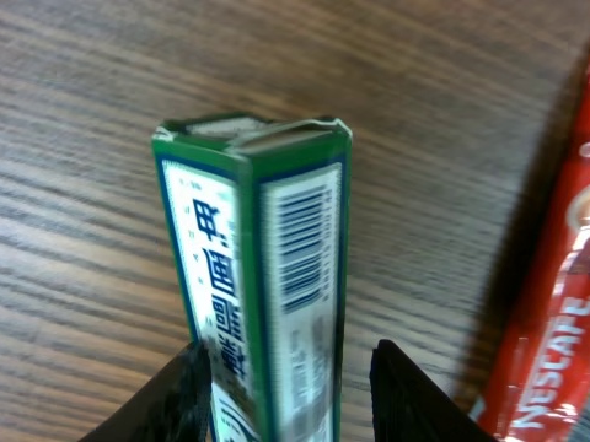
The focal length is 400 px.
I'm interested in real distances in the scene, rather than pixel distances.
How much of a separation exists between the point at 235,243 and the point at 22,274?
7.2cm

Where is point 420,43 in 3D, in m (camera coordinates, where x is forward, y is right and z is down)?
(0.091, 0.029, -0.041)

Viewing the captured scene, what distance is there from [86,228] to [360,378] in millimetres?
94

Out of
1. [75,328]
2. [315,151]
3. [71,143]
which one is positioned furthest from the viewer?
[75,328]

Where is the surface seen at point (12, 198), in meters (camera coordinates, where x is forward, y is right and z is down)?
(0.097, -0.069, -0.006)

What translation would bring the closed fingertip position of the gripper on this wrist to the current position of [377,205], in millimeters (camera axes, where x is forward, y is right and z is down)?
(11, 23, -38)

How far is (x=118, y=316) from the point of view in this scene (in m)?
0.113

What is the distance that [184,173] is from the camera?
0.072m

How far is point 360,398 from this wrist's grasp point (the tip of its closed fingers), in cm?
5.2

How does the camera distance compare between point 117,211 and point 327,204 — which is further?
point 117,211

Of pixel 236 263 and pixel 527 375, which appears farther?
pixel 527 375

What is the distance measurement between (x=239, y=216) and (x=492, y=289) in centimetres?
9.0

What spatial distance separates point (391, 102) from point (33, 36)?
0.263 feet

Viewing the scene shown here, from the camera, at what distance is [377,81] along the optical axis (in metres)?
0.094

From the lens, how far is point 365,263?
11.3 cm

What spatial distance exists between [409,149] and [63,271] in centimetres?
9.6

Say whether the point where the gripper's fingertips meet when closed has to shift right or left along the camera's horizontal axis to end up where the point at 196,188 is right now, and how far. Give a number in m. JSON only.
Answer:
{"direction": "left", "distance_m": 0.016}

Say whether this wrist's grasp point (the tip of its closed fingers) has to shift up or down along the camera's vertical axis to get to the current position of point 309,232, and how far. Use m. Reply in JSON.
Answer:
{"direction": "up", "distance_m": 0.032}

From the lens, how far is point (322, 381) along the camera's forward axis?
0.090 meters

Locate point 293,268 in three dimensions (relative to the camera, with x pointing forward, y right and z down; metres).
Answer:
(0.074, 0.000, 0.009)

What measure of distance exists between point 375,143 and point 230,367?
6.3 centimetres

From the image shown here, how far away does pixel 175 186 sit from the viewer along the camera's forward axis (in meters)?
0.076

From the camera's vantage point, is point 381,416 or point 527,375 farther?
point 527,375

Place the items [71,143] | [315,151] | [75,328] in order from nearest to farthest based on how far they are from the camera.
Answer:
[315,151] → [71,143] → [75,328]

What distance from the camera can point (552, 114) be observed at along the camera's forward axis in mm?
100

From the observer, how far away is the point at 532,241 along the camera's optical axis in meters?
0.115

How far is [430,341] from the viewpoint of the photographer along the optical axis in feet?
0.416
